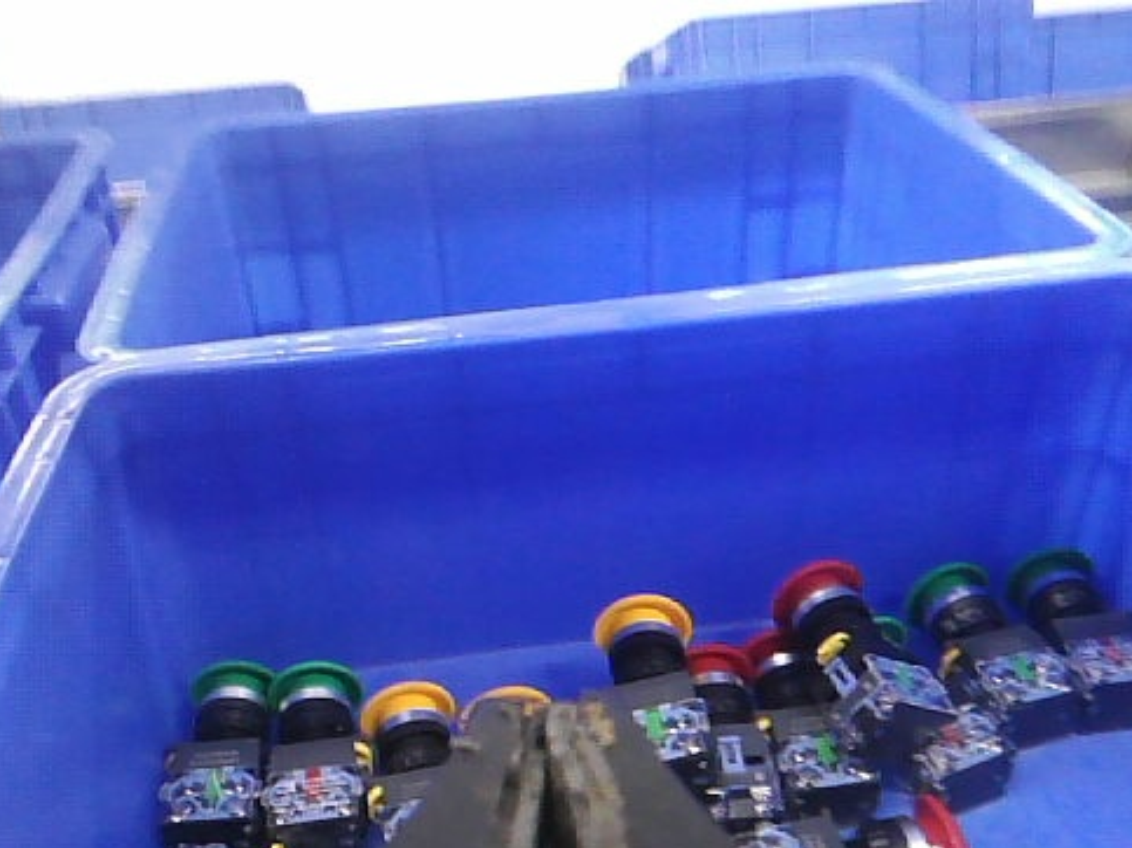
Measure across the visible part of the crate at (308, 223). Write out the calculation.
True span: about 42.6 cm
Edges: (123, 244), (1036, 166)
Apparent span = sqrt((1036 - 123)^2 + (244 - 166)^2) = 916 px
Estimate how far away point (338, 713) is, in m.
0.45
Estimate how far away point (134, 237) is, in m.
0.54
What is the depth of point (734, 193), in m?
0.74
